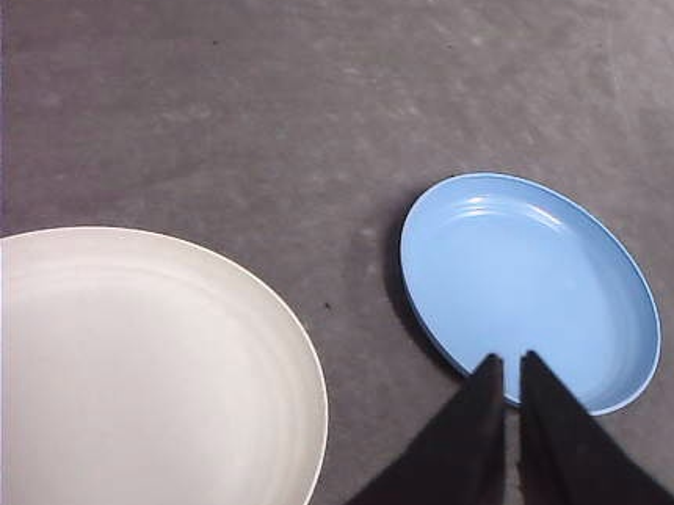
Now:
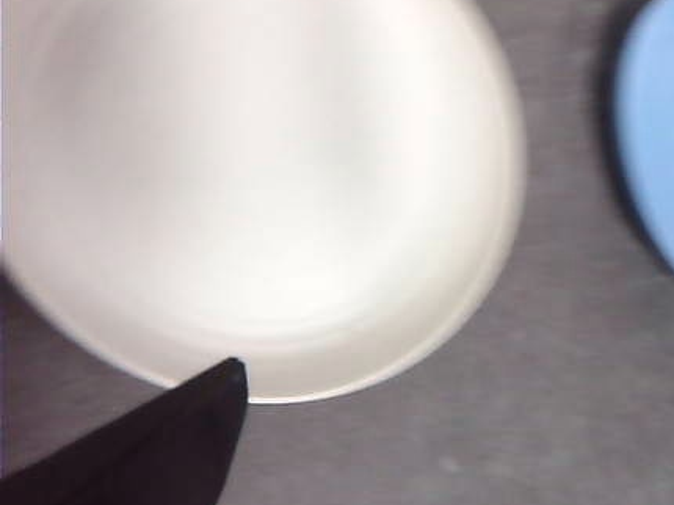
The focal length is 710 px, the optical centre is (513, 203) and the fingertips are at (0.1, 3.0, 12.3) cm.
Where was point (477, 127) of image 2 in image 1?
[284, 357]
